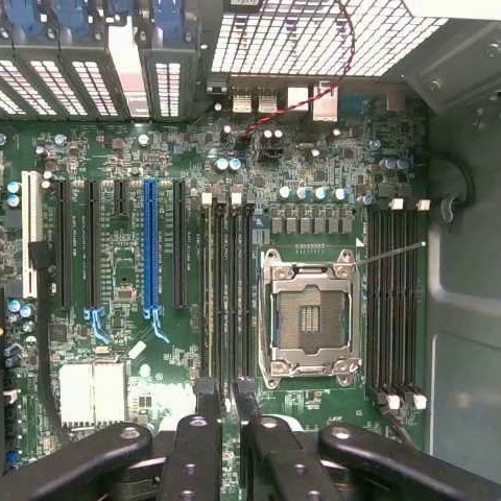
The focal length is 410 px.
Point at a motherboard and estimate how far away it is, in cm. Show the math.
Pixel: (210, 240)
Edge pixels: (8, 318), (424, 286)
Apparent span = √((424 − 8)² + (318 − 286)²) = 417 px
Actual span ≈ 30.3 cm
Depth = focal length × actual span ÷ apparent span = 410 × 30.3 ÷ 417 = 29.8 cm
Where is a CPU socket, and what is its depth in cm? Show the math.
Pixel: (307, 300)
Edge pixels: (308, 263), (309, 376)
Apparent span = √((309 − 308)² + (376 − 263)²) = 113 px
Actual span ≈ 8.3 cm
Depth = focal length × actual span ÷ apparent span = 410 × 8.3 ÷ 113 = 30.1 cm
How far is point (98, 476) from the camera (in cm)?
8.8
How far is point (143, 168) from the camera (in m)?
0.294
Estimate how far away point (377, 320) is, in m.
0.306
